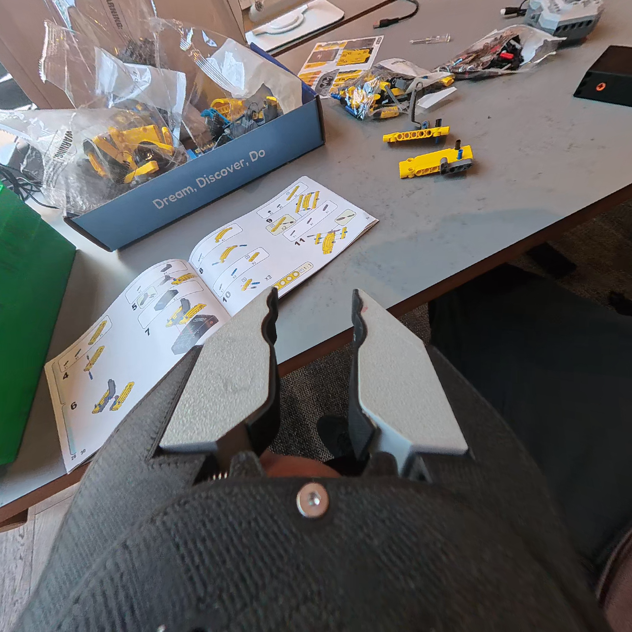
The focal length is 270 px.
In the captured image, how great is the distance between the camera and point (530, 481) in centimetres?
5.6

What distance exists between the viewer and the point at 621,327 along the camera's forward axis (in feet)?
0.895

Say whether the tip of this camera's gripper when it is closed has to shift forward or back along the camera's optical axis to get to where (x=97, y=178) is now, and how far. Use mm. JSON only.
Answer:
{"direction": "forward", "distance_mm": 150}

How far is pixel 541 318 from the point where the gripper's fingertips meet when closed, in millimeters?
310

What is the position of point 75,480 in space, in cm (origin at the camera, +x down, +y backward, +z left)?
(14.6, -23.6, 21.4)

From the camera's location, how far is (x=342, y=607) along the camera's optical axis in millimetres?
38

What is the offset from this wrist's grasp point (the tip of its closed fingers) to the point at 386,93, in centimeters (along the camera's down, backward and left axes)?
(-28.8, -20.9, -9.7)

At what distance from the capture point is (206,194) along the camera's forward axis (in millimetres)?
338

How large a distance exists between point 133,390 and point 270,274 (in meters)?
0.164

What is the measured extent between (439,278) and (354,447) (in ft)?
0.669

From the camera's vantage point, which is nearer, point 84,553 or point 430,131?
point 84,553

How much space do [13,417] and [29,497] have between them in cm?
7.1

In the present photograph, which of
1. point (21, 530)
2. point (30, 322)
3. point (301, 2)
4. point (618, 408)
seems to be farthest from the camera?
point (21, 530)

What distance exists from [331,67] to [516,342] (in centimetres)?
52.3

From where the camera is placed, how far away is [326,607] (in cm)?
3.8

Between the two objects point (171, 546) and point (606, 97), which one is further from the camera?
point (606, 97)

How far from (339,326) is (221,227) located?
18.8 cm

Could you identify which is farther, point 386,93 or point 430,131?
point 386,93

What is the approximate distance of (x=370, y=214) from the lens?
11.46 inches

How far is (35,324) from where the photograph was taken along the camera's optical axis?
0.929ft

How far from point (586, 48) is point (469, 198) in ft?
1.002

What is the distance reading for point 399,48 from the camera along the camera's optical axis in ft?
1.441

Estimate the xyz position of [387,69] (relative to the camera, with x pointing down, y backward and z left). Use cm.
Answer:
(-34.0, -36.6, -9.9)

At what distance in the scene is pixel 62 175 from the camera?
0.282 m

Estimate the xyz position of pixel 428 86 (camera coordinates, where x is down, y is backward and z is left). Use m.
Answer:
(-0.311, -0.360, -0.153)

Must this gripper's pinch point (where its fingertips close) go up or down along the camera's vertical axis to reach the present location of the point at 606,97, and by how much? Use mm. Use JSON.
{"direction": "up", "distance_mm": 225}

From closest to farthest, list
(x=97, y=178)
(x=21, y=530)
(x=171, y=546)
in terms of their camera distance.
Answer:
(x=171, y=546) → (x=97, y=178) → (x=21, y=530)
